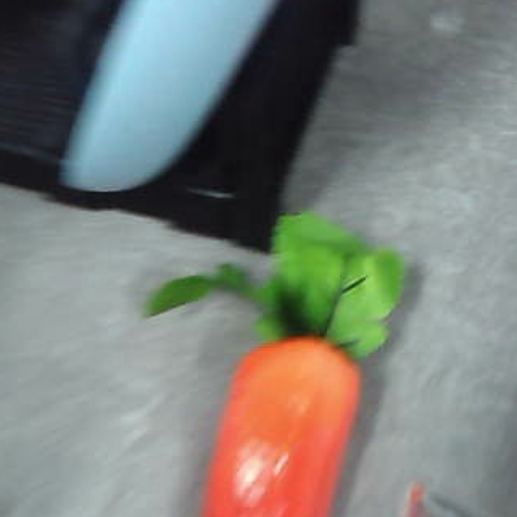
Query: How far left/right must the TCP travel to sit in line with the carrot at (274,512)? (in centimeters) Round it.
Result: 3 centimeters to the right
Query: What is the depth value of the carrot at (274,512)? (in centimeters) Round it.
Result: 20 centimeters
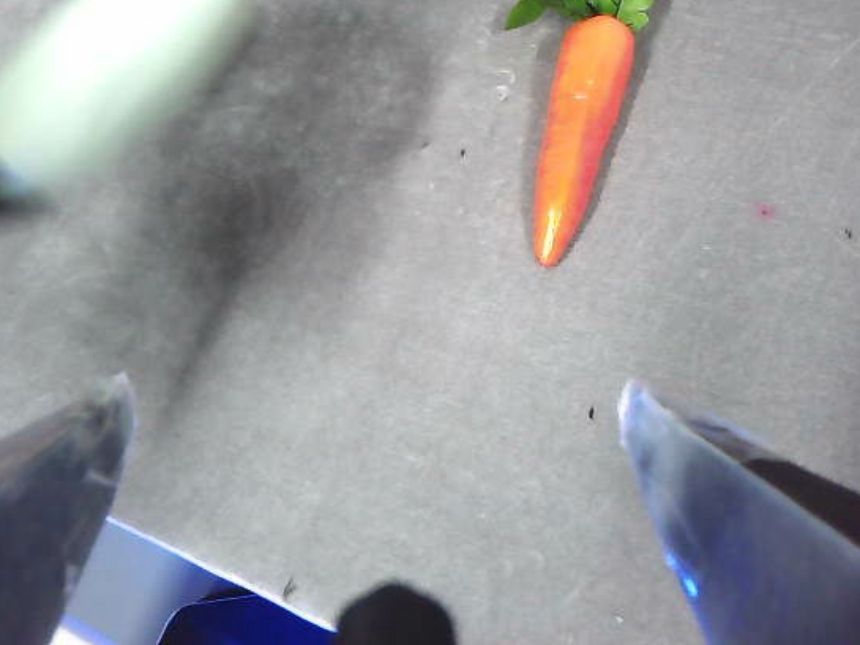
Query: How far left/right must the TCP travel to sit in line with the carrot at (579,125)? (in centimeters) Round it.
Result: 10 centimeters to the right
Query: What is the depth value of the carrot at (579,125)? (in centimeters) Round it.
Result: 37 centimeters
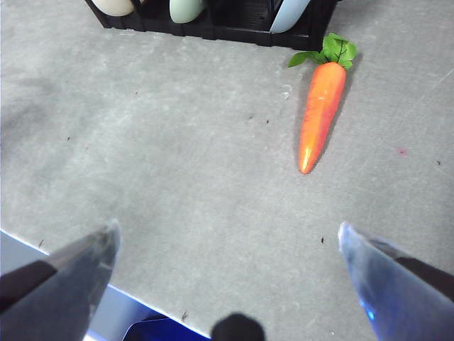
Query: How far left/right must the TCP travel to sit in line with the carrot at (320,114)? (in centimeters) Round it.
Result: 10 centimeters to the right
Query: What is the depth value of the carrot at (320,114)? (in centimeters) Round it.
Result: 37 centimeters
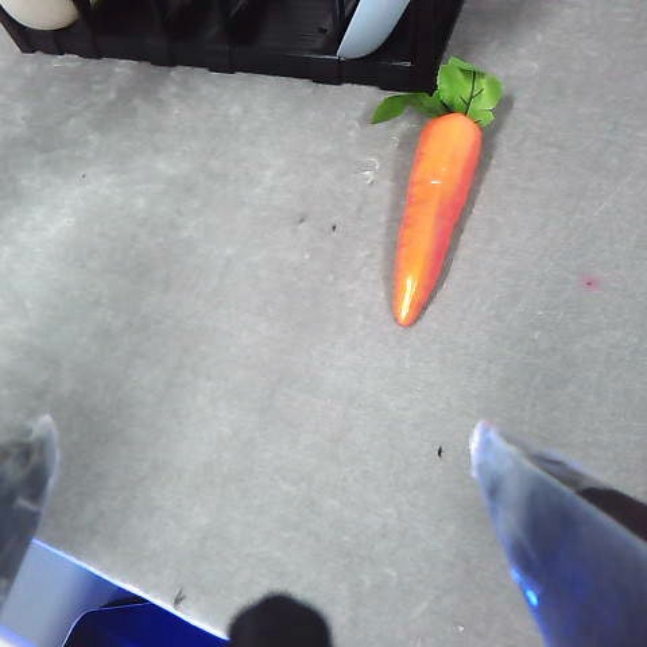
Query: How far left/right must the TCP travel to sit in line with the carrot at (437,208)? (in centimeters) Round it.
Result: 10 centimeters to the right
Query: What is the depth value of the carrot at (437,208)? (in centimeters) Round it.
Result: 37 centimeters
